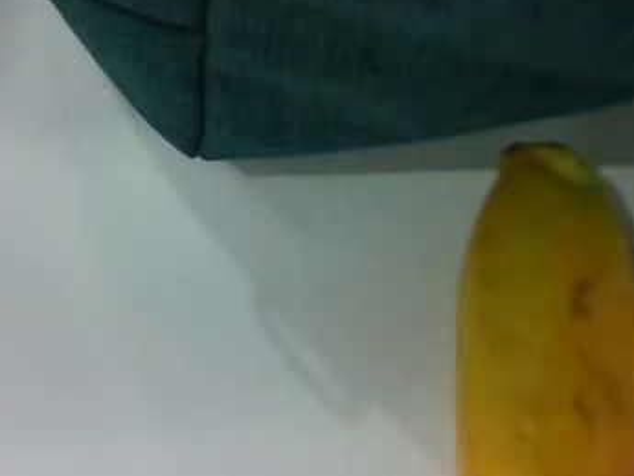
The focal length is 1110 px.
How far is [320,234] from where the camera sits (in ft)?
0.792

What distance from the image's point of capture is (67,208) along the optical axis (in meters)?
0.250

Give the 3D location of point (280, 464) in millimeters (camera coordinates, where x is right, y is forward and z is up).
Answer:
(-8, 233, -47)

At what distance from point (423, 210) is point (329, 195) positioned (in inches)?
0.81

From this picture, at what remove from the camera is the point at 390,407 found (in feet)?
0.761

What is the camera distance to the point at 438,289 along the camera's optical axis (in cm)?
23.2

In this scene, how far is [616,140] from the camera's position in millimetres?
232

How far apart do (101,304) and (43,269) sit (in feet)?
0.052

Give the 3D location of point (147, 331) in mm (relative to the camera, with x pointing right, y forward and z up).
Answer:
(-37, 243, -20)

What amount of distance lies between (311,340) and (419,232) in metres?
0.033

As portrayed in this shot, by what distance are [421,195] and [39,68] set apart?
3.67 inches

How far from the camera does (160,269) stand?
0.804 feet

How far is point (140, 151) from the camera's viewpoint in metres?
0.247

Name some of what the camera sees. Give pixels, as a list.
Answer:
- banana [568, 410]

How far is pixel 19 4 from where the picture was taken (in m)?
0.261
